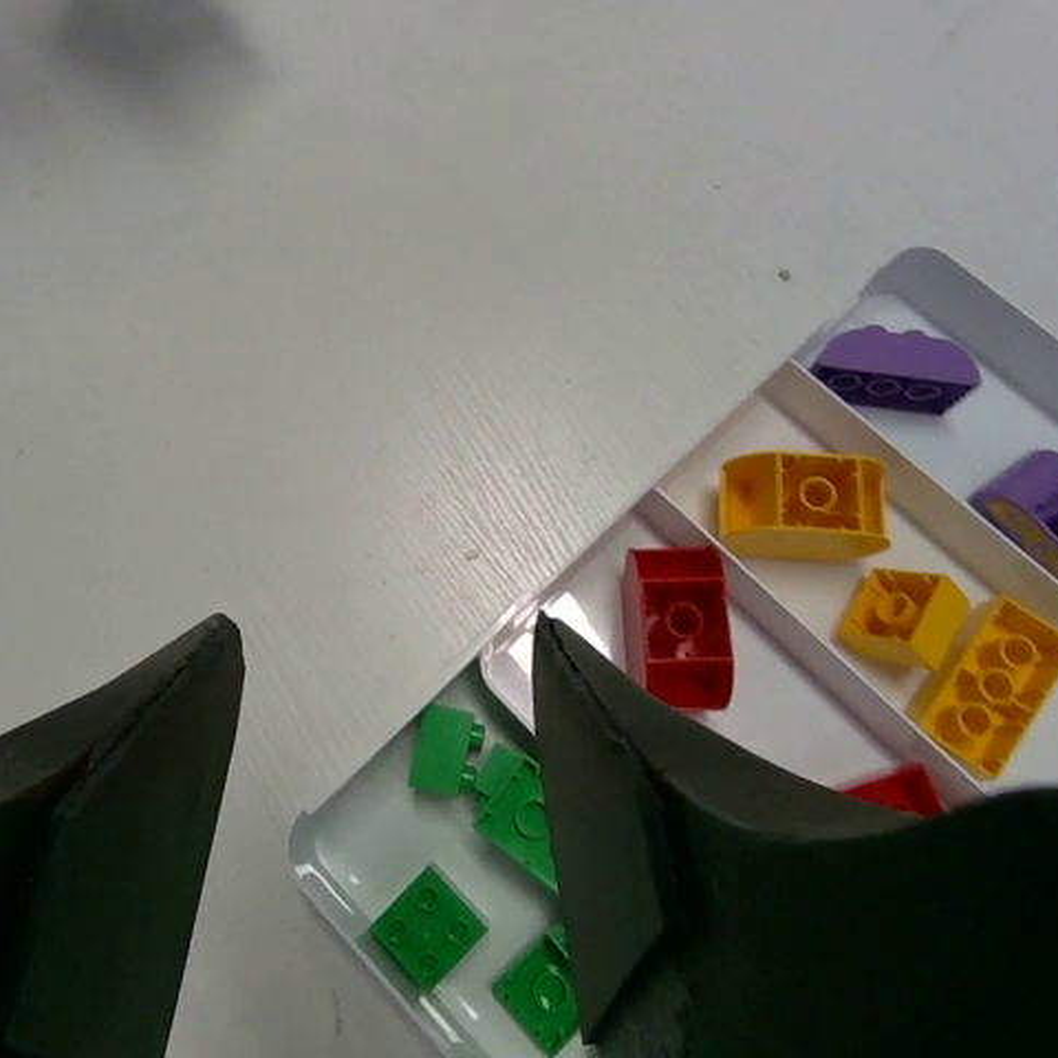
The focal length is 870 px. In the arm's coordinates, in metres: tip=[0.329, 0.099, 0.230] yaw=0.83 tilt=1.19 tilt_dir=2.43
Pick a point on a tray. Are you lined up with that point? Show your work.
Tray: at (814, 706)
Spot straight below the gripper: (434, 732)
Gap right in the image ≈ 0.151 m
Gap up in the image ≈ 0.012 m
Image right, in the arm's axes = (cos(yaw), sin(yaw)) = (cos(0.83), sin(0.83)) = (0.675, 0.738)
Image up, in the arm's axes = (-sin(yaw), cos(yaw)) = (-0.738, 0.675)
Move = gap right × image right + gap up × image up = 0.151 × (0.675, 0.738) + 0.012 × (-0.738, 0.675) = (0.093, 0.120) m
Target = tip + move = (0.329, 0.099) + (0.093, 0.120) = (0.422, 0.219) m
Distance to move = √(0.093² + 0.120²) = 0.152 m
Lined up (within 0.02 m)? 0.152 ≥ 0.02, so no
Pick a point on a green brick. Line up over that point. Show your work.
Green brick: at (448, 737)
Spot straight below the gripper: (434, 732)
Gap right in the image ≈ 0.006 m
Gap up in the image ≈ -0.002 m
Image right, in the arm's axes = (cos(yaw), sin(yaw)) = (cos(0.83), sin(0.83)) = (0.675, 0.738)
Image up, in the arm's axes = (-sin(yaw), cos(yaw)) = (-0.738, 0.675)
Move = gap right × image right + gap up × image up = 0.006 × (0.675, 0.738) + (-0.002) × (-0.738, 0.675) = (0.006, 0.003) m
Target = tip + move = (0.329, 0.099) + (0.006, 0.003) = (0.335, 0.102) m
Distance to move = √(0.006² + 0.003²) = 0.007 m
Lined up before moving (within 0.02 m)? 0.007 < 0.02, so yes
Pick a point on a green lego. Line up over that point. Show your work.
Green lego: at (428, 931)
Spot straight below the gripper: (434, 732)
Gap right in the image ≈ -0.002 m
Gap up in the image ≈ -0.071 m
Image right, in the arm's axes = (cos(yaw), sin(yaw)) = (cos(0.83), sin(0.83)) = (0.675, 0.738)
Image up, in the arm's axes = (-sin(yaw), cos(yaw)) = (-0.738, 0.675)
Move = gap right × image right + gap up × image up = -0.002 × (0.675, 0.738) + (-0.071) × (-0.738, 0.675) = (0.051, -0.049) m
Target = tip + move = (0.329, 0.099) + (0.051, -0.049) = (0.380, 0.050) m
Distance to move = √(0.051² + (-0.049)²) = 0.071 m
Lined up before moving (within 0.02 m)? 0.071 ≥ 0.02, so no
